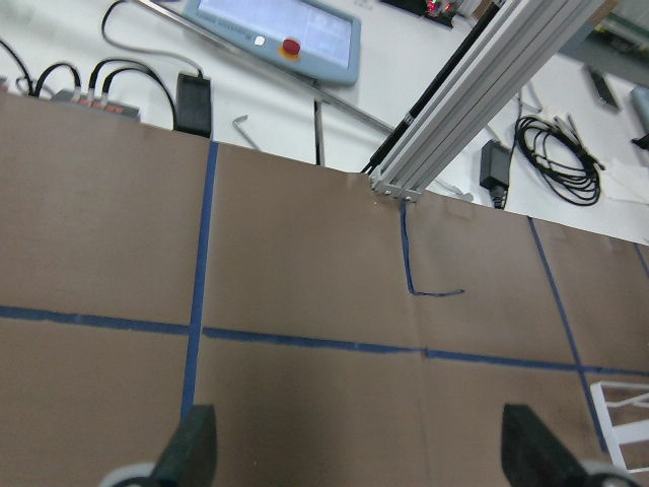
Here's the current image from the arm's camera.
d(the surface at <225, 106>, the surface at <260, 280>) (cm) = 32.1
the surface at <320, 74> depth estimate (cm) = 76.7
the surface at <155, 207> depth from viewpoint (cm) = 48.2
farther object (the surface at <260, 280> | the surface at <99, 404>) = surface at <260, 280>
